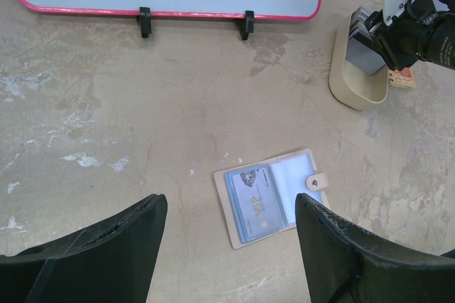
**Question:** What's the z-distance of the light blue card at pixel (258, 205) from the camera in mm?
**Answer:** Roughly 372 mm

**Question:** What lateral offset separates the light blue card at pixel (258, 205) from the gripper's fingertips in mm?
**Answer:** 27 mm right

